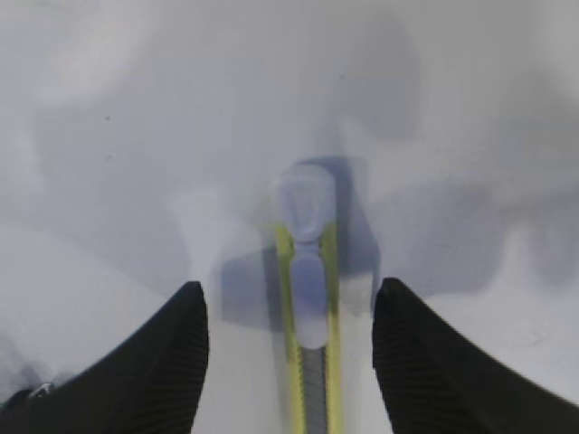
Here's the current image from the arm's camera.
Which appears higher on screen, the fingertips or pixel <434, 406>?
the fingertips
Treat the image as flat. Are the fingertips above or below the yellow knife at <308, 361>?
above
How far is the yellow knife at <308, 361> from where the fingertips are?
0.8 in
